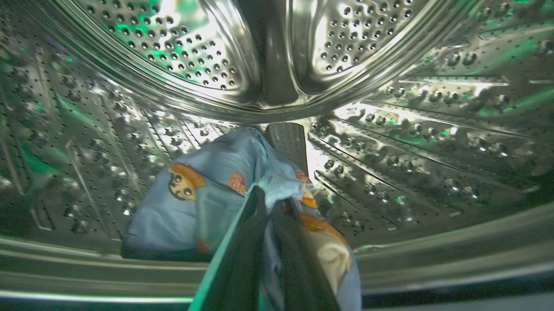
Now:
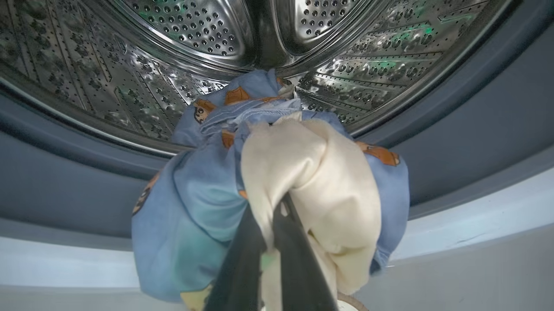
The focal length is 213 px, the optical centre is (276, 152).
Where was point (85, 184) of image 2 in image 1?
out of view
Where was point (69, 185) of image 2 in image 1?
out of view
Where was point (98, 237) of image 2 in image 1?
out of view
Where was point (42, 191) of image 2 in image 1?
out of view
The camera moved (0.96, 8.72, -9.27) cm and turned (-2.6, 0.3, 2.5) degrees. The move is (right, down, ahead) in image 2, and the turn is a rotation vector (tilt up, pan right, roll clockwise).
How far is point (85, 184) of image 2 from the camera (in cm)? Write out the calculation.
Same point in image 1: out of view, so can't triangulate
Depth by eye ≈ 14.8 cm
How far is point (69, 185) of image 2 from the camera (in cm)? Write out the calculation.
Same point in image 1: out of view, so can't triangulate
Depth by eye ≈ 13.9 cm
